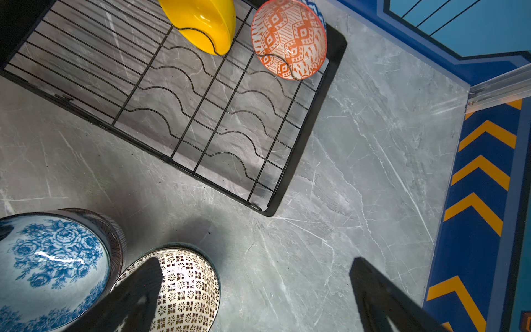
To slide the blue-and-white bowl @ 56,269 away from the centre of the photo, which side of it should I push, left or right?
right
Which half of the photo would you search to find the part of the blue-and-white bowl @ 56,269, left or right?
left
